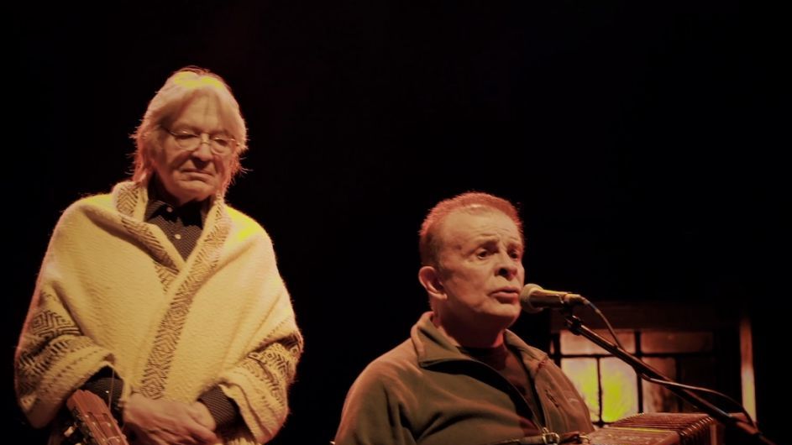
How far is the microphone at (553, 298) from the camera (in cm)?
231.2
